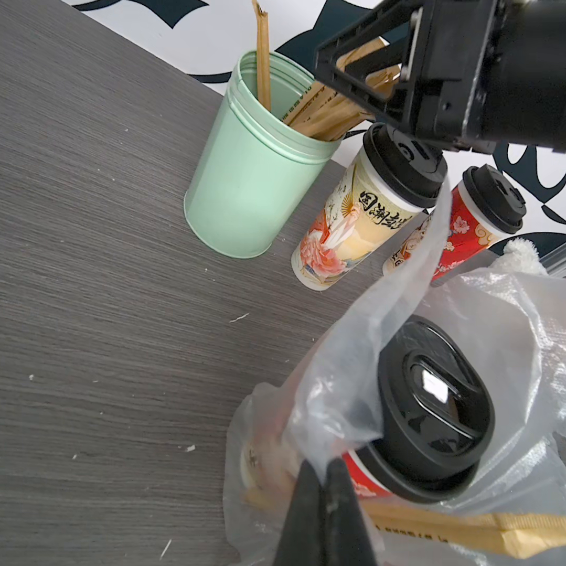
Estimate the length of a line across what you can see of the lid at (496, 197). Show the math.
Physical size ≈ 8.3 cm
Edges: (471, 167), (521, 226)
Size in pixels = √((521 - 471)² + (226 - 167)²) = 77 px
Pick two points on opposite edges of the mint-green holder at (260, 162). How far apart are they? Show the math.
Physical size ≈ 9.5 cm
Edges: (208, 138), (315, 178)
Size in pixels = √((315 - 208)² + (178 - 138)²) = 114 px
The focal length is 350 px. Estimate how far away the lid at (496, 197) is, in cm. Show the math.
Depth = focal length × physical size / size in pixels = 350 × 8.3 / 77 = 37.7 cm
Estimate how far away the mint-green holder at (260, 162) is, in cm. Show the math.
Depth = focal length × physical size / size in pixels = 350 × 9.5 / 114 = 29.2 cm
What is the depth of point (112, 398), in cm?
24.8
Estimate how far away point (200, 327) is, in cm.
31.2
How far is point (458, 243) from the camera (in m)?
0.410
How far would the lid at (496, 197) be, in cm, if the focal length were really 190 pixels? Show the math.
Depth = focal length × physical size / size in pixels = 190 × 8.3 / 77 = 20.5 cm
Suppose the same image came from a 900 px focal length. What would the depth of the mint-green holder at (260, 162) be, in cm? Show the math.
Depth = focal length × physical size / size in pixels = 900 × 9.5 / 114 = 75.0 cm
